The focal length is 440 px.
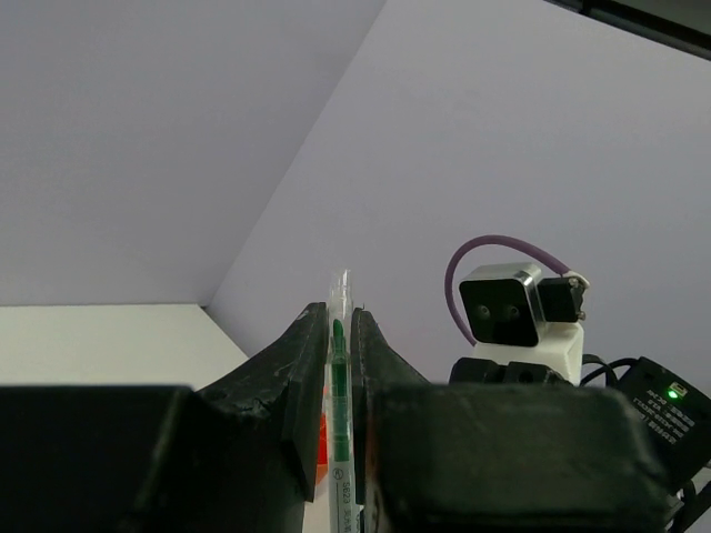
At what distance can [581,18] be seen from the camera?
0.70 m

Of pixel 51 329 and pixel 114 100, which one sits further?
pixel 51 329

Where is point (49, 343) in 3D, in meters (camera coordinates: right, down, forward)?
(-0.450, 0.108, 0.634)

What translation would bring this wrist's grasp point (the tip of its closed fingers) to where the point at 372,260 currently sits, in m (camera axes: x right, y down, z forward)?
(0.039, -0.036, 0.704)

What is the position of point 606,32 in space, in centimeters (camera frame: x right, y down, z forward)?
(39.9, -38.0, 68.8)

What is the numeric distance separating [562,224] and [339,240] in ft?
1.35

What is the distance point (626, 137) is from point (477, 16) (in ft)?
1.12

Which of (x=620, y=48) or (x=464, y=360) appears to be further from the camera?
(x=620, y=48)

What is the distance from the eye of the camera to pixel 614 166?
0.68 metres

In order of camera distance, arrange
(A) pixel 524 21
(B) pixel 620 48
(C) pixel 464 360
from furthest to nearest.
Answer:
(A) pixel 524 21
(B) pixel 620 48
(C) pixel 464 360

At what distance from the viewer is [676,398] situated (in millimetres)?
234

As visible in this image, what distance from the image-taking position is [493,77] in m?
0.76

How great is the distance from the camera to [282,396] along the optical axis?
7.7cm

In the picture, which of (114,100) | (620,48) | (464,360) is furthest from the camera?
(620,48)

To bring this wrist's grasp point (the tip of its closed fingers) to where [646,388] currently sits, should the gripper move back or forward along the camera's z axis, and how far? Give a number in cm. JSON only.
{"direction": "forward", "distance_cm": 9.3}

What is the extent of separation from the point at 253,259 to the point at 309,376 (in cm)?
90.1

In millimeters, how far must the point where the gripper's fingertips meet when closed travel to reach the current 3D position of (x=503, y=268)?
133

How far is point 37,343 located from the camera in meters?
0.62

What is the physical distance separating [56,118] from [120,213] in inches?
7.28

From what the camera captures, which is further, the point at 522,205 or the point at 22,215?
the point at 522,205

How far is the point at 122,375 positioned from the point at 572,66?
87.0 centimetres

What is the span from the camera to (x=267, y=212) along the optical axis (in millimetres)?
965

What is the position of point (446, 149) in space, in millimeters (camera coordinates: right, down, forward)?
(165, -222, 798)

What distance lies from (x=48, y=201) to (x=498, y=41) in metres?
0.76

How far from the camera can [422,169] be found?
0.82 m

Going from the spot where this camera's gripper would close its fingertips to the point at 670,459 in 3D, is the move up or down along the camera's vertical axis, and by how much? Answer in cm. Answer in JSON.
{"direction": "down", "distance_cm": 8.3}

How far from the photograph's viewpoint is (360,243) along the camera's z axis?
0.87 m
